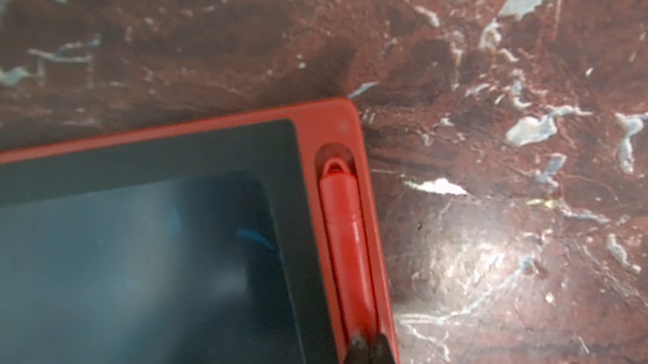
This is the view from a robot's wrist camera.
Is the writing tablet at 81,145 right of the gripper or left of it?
Left, judging by the image.
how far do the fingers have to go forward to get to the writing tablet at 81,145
1.1 centimetres ahead.
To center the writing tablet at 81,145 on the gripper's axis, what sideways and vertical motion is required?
Move 6.6 centimetres left and 5.1 centimetres up.
